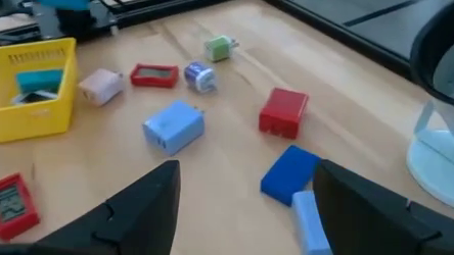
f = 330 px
Would you say the light blue block @ [315, 246] is left or right of the gripper?
Answer:
right
Relative to the gripper, how far over to the left or right is the red block @ [280, 114]? Round it.
Answer:
0.06 m right
How much further along its pointing direction must the tool tip go to reach the level of the light blue block @ [315, 246]? Round it.
Answer:
0.11 m
Camera-to-red block @ [280, 114] range? Round it.
Answer:
0.37 m
Based on the wrist camera, what up or down move of the end effector aligns it with the light blue block @ [315, 246]? Round it.
Answer:
0.13 m down
